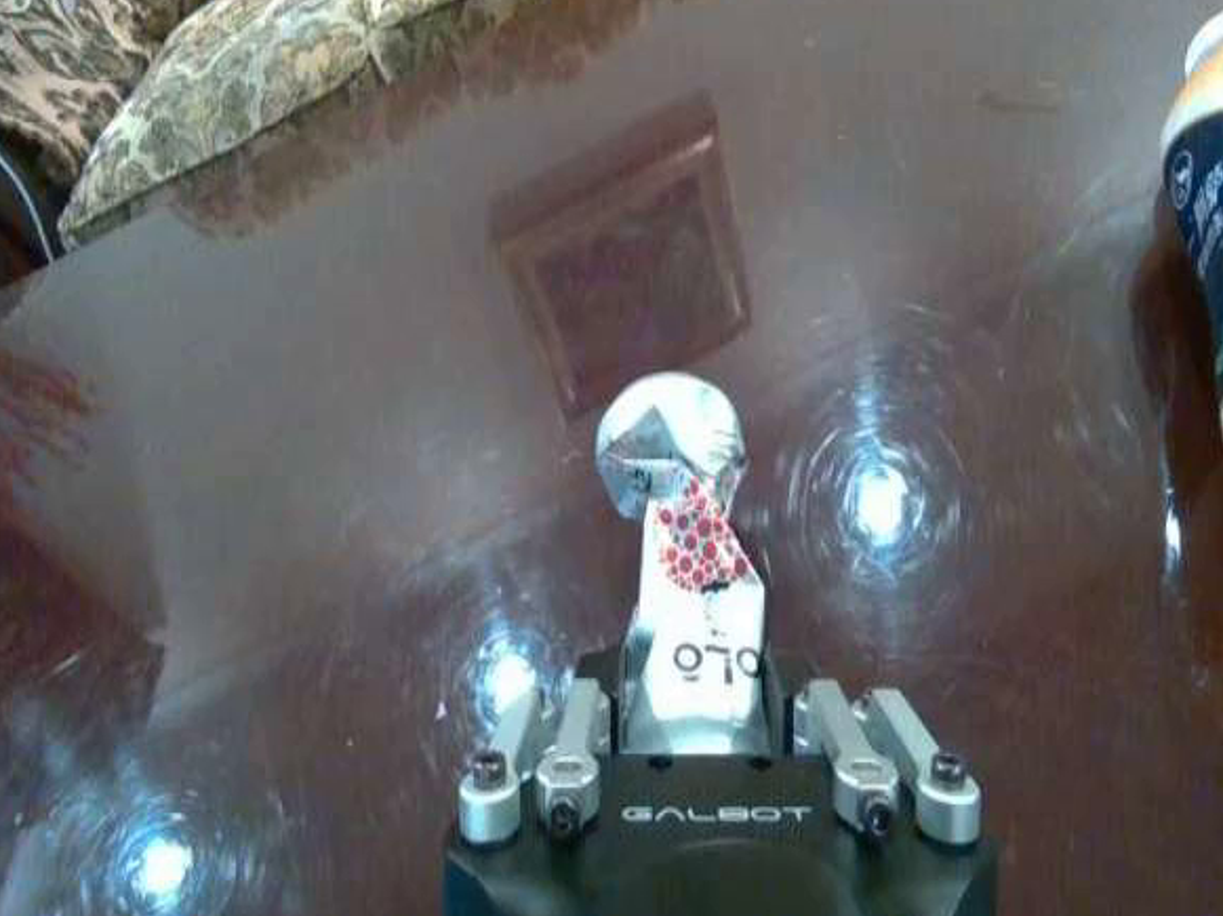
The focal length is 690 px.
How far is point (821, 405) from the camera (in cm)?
32.2
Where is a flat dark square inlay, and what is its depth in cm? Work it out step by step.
Position in the image: (634, 285)
Edges: (521, 302), (734, 215)
Apparent size = sqrt((734 - 521)^2 + (302 - 215)^2) = 230 px
True size: about 13.8 cm
Distance = focal length * true size / apparent size = 690 * 13.8 / 230 = 41.4 cm
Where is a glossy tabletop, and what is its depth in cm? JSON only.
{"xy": [401, 445], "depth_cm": 39.3}
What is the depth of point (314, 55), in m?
1.014
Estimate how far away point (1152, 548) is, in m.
0.247
